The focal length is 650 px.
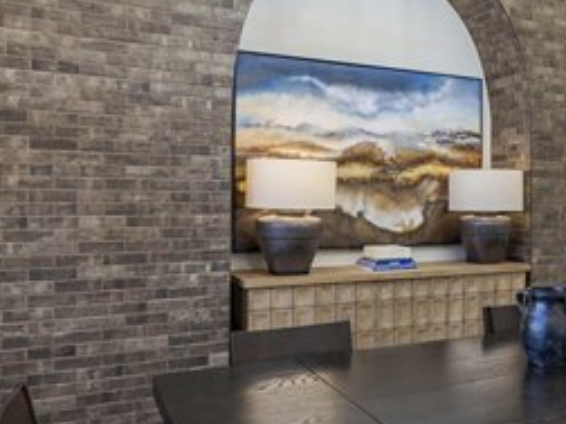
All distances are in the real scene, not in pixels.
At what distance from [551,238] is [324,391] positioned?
2.96 m

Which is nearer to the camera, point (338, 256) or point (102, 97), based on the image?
point (102, 97)

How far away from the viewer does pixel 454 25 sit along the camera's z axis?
4490mm

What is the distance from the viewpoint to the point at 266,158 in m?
3.89

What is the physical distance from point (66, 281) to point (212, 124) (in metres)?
1.03

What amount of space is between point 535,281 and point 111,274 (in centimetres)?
267

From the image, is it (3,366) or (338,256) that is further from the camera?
(338,256)

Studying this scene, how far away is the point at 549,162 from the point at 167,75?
257 centimetres

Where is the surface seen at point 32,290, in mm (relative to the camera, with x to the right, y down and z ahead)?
(-1118, 360, 3309)

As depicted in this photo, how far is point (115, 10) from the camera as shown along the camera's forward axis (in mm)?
3383

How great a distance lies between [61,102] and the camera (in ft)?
10.9

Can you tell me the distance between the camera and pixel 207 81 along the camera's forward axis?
353 centimetres

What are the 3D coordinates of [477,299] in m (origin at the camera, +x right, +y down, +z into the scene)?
(1.25, 0.56, 4.04)

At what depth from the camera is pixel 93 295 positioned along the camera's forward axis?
3.39 m

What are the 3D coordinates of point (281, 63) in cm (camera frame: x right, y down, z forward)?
(1, -92, 409)

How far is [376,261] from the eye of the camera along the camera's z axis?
401 cm

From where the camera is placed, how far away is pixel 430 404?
68.9 inches

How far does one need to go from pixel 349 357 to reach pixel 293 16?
2.56 metres

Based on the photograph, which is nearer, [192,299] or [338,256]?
[192,299]

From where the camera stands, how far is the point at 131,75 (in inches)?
134

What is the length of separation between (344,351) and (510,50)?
9.36 ft
